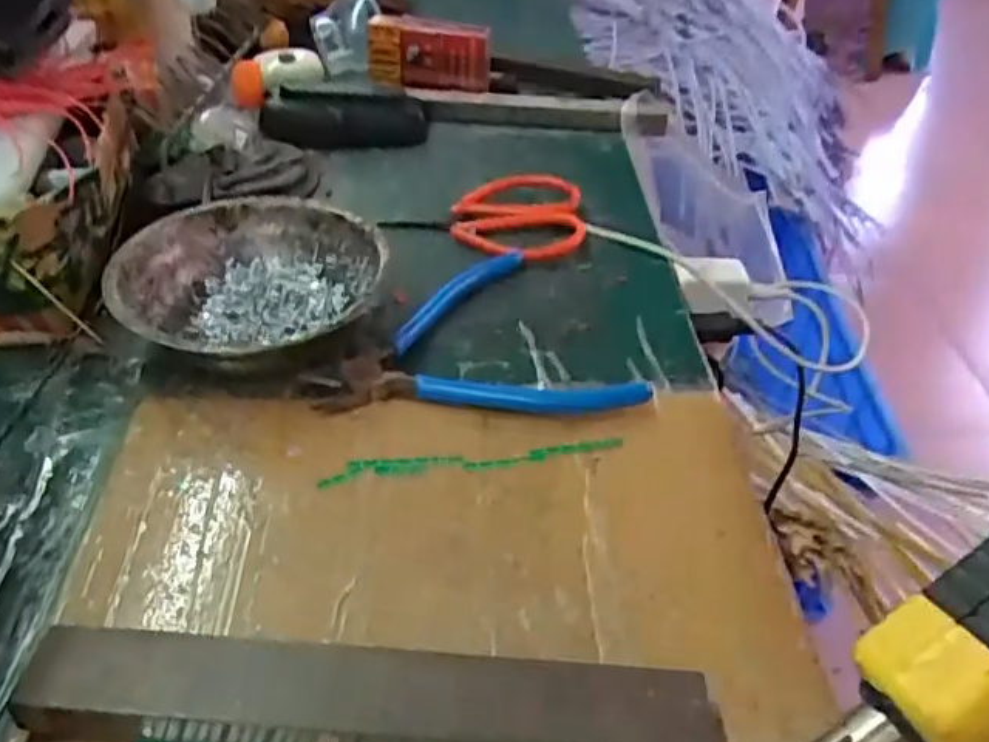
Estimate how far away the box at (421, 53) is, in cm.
62.2
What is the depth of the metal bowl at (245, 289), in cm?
42.2
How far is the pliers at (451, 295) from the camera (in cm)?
41.8
